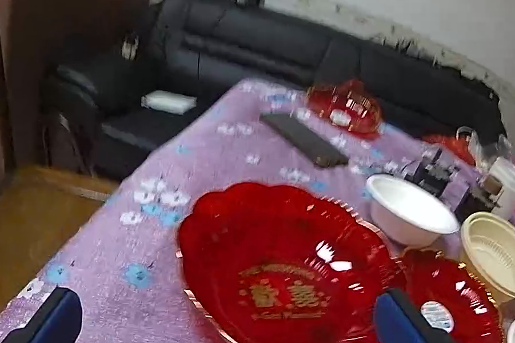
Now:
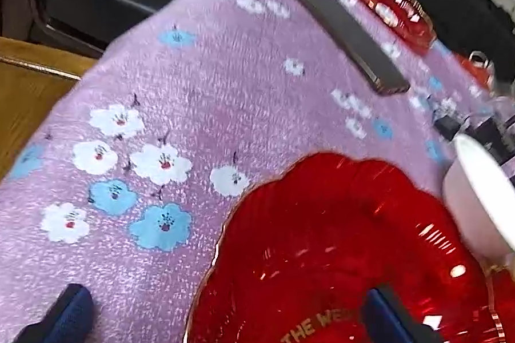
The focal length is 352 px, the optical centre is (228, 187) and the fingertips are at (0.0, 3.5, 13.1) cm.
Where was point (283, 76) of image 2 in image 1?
[244, 164]
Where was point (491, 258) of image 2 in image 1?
[417, 245]
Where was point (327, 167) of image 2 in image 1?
[248, 190]
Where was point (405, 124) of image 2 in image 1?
[343, 183]
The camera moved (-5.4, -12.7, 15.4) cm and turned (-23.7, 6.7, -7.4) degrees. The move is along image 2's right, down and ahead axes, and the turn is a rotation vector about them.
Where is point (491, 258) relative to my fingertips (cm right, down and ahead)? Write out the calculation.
In image 1: (417, 245)
Lens distortion: significant, but it mostly cancels in the depth
Without the rotation = (417, 245) rotated by (23.7, -6.7, 7.4) degrees = (368, 119)
Shift in y = 119 − 258 = -139 px
Pixels from centre = 119 − 187 = -68 px
Depth = (focal length × move down − pixels from centre × move ahead) ÷ shift = (352 × (-12.7) − (-68) × 15.4) ÷ (-139) = (-4470.4 − (-1047.2)) ÷ (-139) = -3423.2 ÷ (-139) = 24.6 cm
Right of the camera ≈ 23.7 cm
Down from the camera ≈ 6.4 cm
Offset = (right, down, depth) − fingertips = (23.7, 6.4, 24.6) − (0.0, 3.5, 13.1) = (23.7, 2.9, 11.5) cm
Between the fingers? no
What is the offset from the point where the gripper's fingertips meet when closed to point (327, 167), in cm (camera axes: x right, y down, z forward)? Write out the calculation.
In image 1: (248, 190)
Lens distortion: small
Without the rotation = (248, 190) rotated by (23.7, -6.7, 7.4) degrees = (216, 36)
Shift in y = 36 − 167 = -131 px
Pixels from centre = 36 − 187 = -151 px
Depth = (focal length × move down − pixels from centre × move ahead) ÷ shift = (352 × (-12.7) − (-151) × 15.4) ÷ (-131) = (-4470.4 − (-2325.4)) ÷ (-131) = -2145 ÷ (-131) = 16.4 cm
Right of the camera = (x − centre x) × depth ÷ focal length = (327 − 228) × 16.4 ÷ 352 = 4.6 cm
Down from the camera = (y − centre y) × depth ÷ focal length = (167 − 187) × 16.4 ÷ 352 = -0.9 cm
Offset = (right, down, depth) − fingertips = (4.6, -0.9, 16.4) − (0.0, 3.5, 13.1) = (4.6, -4.4, 3.3) cm
Between the fingers? no
